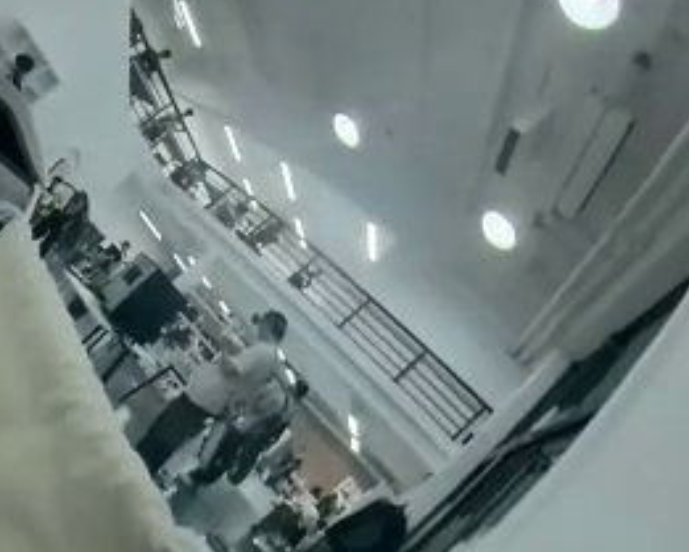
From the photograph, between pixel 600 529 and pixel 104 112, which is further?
pixel 104 112

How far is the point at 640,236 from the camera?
156.97 inches

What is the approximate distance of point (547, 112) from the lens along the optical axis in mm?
4660

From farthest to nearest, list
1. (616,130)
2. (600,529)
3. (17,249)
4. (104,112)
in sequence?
1. (104,112)
2. (616,130)
3. (600,529)
4. (17,249)

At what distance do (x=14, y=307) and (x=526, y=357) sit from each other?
749.2 cm

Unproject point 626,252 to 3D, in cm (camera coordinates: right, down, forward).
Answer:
(315.6, -47.0, 422.0)

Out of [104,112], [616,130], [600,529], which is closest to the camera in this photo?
[600,529]

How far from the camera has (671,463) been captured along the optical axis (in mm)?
603

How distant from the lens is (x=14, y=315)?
242 mm

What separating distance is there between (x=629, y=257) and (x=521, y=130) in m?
1.819

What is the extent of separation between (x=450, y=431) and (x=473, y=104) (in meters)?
5.067

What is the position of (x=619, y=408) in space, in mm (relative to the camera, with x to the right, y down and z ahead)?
(849, 336, 1052)

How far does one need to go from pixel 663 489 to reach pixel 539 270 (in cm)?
651.0

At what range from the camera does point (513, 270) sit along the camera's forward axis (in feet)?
22.945

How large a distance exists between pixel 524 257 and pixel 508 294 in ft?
3.082

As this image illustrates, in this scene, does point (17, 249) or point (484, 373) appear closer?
point (17, 249)

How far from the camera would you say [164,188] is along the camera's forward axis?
28.874 feet

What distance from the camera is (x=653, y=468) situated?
641mm

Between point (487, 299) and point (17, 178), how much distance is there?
8.055 meters

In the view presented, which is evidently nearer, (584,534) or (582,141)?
(584,534)

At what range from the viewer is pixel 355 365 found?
6.449m

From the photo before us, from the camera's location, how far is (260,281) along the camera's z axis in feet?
24.895

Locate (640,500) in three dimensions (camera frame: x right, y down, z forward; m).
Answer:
(0.579, 0.368, 0.579)
